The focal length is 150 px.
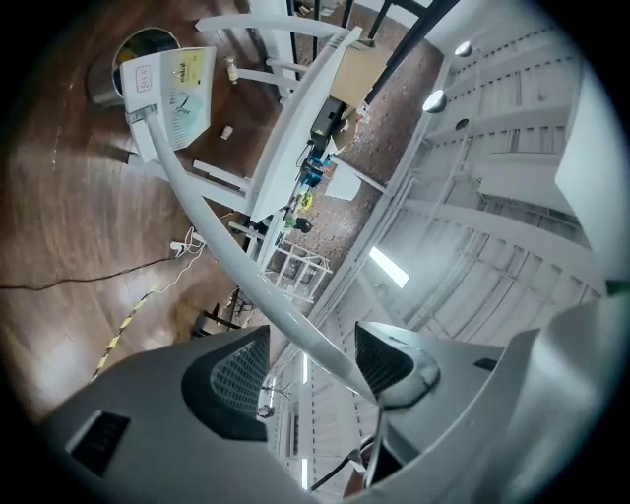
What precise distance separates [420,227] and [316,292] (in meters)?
3.181

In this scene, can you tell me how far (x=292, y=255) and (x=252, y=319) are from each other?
3.063 metres

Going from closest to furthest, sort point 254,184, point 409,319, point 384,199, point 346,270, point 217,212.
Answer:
point 254,184 < point 217,212 < point 409,319 < point 384,199 < point 346,270

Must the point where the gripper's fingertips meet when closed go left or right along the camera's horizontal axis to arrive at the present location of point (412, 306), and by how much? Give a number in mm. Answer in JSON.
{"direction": "right", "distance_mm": 1556}

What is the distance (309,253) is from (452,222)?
303.0 cm

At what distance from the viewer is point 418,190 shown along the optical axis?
281.2 centimetres

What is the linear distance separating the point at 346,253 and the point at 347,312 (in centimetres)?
162.1

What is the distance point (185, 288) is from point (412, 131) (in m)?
5.144

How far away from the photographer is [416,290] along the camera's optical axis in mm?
2097

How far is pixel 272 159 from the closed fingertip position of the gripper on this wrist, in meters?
0.439

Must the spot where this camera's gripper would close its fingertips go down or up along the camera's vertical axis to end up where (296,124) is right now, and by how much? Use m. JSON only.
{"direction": "up", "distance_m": 0.405}

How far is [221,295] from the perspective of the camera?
2.758 metres

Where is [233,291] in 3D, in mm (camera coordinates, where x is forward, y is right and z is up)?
(3644, -2173, -1105)

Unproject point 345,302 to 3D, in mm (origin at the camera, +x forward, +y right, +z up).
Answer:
(4192, 893, -1526)

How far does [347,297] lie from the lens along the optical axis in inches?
164.21

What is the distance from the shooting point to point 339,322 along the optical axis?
13.177 ft

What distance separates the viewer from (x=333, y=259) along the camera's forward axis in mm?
3876

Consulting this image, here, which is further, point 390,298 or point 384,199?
point 384,199

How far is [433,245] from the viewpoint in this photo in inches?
82.51

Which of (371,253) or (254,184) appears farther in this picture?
(371,253)

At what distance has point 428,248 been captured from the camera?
218.5 centimetres

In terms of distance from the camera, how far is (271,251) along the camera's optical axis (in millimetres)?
1452

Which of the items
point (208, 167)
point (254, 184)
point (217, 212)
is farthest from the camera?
point (217, 212)

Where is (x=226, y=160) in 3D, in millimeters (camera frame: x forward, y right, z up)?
(1122, -800, 824)

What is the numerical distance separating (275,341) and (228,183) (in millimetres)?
5472

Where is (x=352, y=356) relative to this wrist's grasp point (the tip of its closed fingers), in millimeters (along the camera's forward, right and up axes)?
(2678, 825, -2259)
